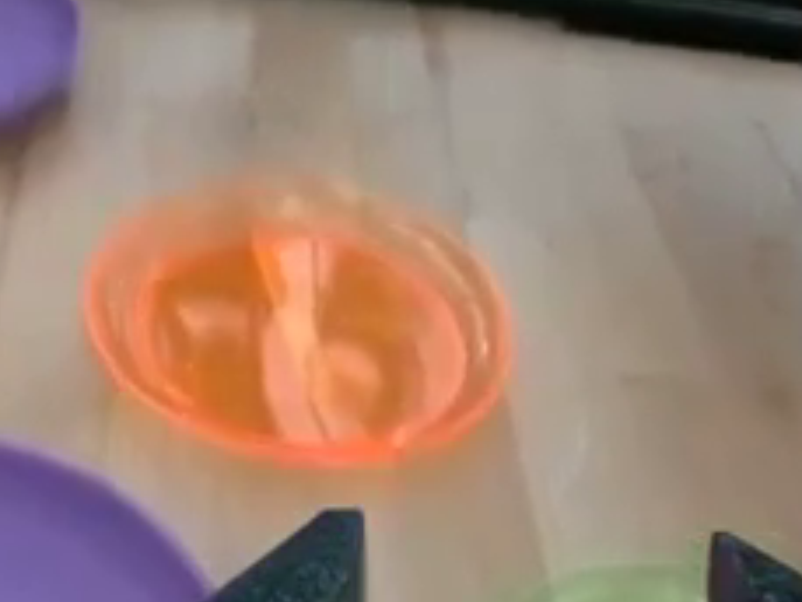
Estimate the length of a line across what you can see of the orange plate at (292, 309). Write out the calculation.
Actual span: about 15.4 cm
Edges: (89, 325), (506, 325)
Apparent span = 506 - 89 = 417 px
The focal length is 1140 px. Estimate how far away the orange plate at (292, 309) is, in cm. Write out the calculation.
Distance from the camera = focal length * actual span / apparent span = 1140 * 15.4 / 417 = 42.1 cm
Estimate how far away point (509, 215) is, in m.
0.50
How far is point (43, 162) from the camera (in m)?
0.47
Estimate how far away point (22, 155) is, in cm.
46.8
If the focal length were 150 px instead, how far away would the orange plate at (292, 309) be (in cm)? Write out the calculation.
Distance from the camera = focal length * actual span / apparent span = 150 * 15.4 / 417 = 5.5 cm
